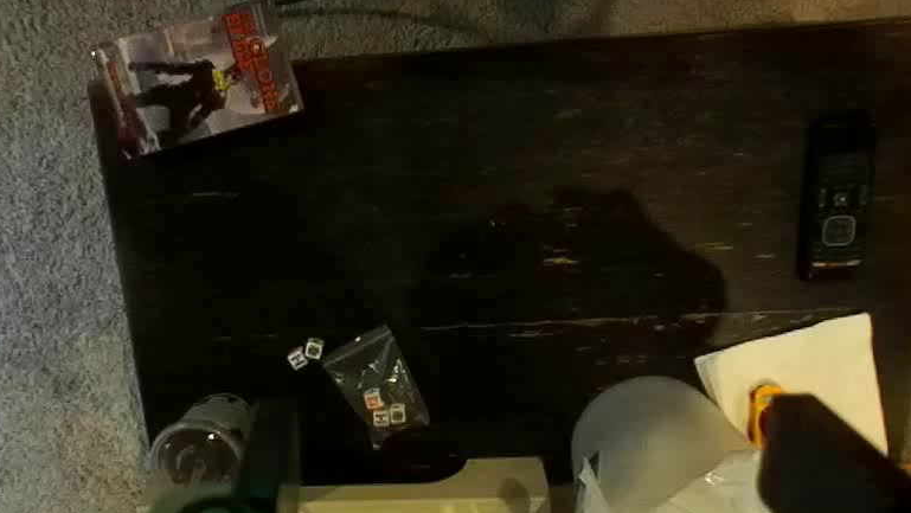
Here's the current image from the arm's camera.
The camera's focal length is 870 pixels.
Figure out the length of the black remote at pixel [840, 141]. Measure in inches. No need to be exact. Don't use digits. Six inches
